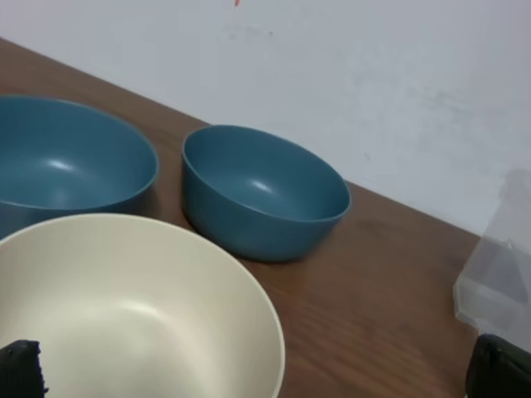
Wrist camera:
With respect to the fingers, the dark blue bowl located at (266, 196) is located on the right.
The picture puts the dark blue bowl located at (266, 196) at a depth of 0.492 meters.
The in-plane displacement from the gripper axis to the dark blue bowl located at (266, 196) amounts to 0.021 meters to the right and 0.137 meters down.
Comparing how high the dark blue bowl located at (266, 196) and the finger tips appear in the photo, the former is higher.
